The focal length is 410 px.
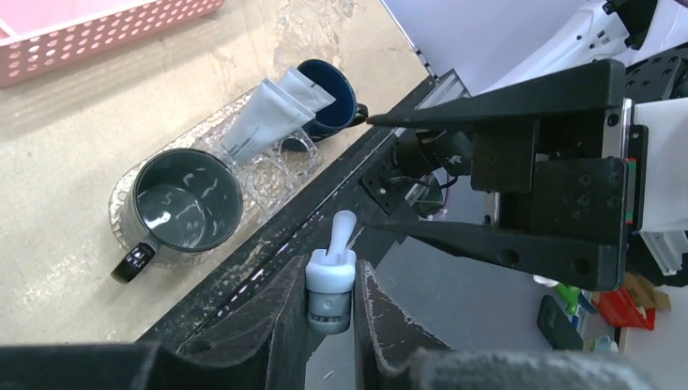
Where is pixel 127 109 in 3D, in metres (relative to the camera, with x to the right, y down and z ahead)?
(-0.223, -0.088, 0.419)

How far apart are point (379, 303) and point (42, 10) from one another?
47.3 centimetres

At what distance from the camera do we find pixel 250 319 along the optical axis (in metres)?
0.087

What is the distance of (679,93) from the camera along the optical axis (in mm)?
254

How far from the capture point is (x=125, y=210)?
0.355 m

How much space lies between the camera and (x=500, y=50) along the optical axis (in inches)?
29.31

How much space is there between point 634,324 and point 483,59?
276.4 centimetres

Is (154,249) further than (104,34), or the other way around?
(104,34)

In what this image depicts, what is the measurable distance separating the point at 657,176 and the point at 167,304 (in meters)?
0.393

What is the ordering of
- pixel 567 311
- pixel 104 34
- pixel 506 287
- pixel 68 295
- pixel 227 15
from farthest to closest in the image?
pixel 567 311
pixel 506 287
pixel 227 15
pixel 104 34
pixel 68 295

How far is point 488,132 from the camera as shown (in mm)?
227

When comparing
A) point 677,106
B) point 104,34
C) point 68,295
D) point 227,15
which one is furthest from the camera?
point 227,15

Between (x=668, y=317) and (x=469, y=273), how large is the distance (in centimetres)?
280.6

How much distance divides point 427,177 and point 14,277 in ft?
1.705

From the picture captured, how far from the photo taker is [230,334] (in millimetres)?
79

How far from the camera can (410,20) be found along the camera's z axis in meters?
0.807

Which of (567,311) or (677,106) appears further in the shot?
(567,311)

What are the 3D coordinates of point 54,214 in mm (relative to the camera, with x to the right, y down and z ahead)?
(-253, 17, 357)

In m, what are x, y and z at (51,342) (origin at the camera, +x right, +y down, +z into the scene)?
(-0.238, 0.120, 0.330)

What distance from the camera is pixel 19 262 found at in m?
0.333

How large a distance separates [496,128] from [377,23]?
1.892ft

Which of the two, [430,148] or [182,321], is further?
[430,148]

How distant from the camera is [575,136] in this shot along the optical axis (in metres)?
0.195
